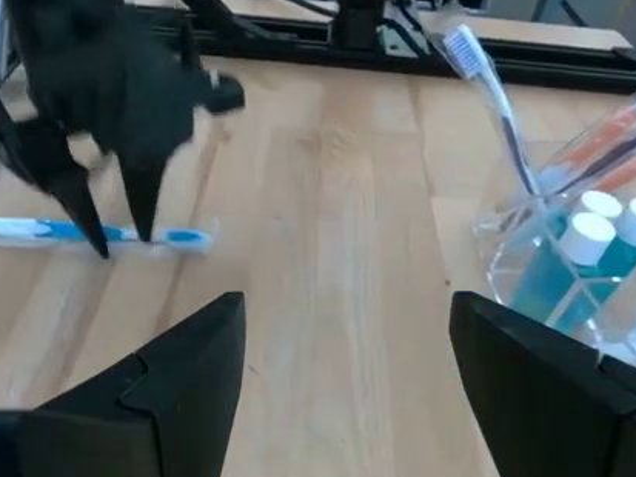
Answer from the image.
### Next, the distance between the small blue bottle at column 548, row 279 and the white cap at column 585, row 239.
~0.047m

### check: width of the white cap at column 585, row 239 < 0.038m?
Yes

### how long is the thing, the white cap at column 585, row 239
~0.029m

### what is distance of the white cap at column 585, row 239 to the camera
~0.267m

